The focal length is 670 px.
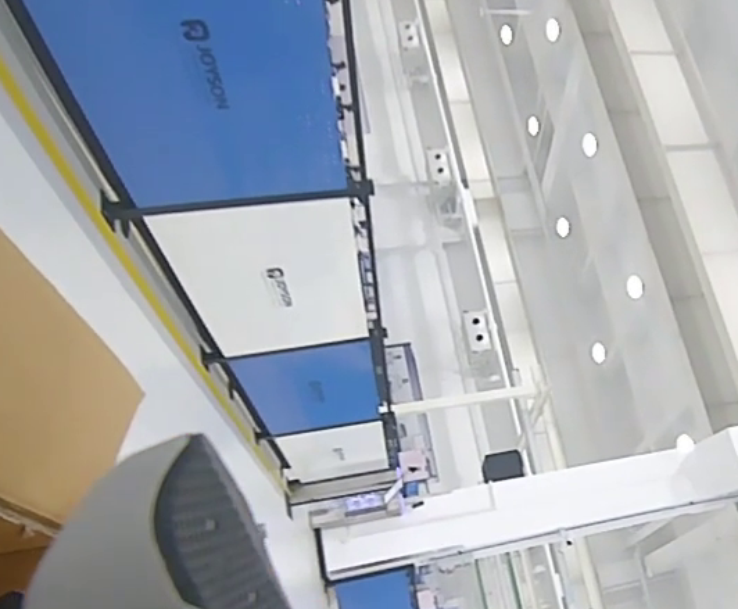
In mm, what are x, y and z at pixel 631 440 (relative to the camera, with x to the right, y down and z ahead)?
(2780, 1399, 6742)

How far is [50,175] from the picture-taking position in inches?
109.74

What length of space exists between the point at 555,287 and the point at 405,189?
207.9cm

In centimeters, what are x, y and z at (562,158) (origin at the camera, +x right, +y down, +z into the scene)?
(223.5, -174.1, 801.4)

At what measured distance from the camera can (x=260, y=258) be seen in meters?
3.543

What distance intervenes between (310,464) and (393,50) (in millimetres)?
5393

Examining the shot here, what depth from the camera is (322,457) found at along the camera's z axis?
5.570 m

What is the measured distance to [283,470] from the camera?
574.8cm

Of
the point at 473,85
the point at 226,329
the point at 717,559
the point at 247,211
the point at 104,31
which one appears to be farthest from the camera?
the point at 473,85

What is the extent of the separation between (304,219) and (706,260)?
3.679 metres

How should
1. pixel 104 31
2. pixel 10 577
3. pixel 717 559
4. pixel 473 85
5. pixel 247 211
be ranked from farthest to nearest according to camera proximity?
pixel 473 85
pixel 717 559
pixel 247 211
pixel 104 31
pixel 10 577

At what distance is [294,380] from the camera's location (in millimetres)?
4535

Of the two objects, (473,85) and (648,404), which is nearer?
(648,404)

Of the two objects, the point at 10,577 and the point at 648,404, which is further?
the point at 648,404

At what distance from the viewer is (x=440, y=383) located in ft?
24.193

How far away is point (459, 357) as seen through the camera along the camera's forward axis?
753.8cm

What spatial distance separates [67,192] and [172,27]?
0.749 m

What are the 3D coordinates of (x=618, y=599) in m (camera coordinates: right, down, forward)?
(2.665, 3.234, 6.607)

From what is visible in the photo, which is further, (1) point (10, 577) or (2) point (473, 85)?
(2) point (473, 85)

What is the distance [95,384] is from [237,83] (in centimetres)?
241.7

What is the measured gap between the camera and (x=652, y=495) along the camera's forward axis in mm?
5203

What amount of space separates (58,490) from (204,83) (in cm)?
246.8

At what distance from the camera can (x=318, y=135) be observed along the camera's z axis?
116.14 inches
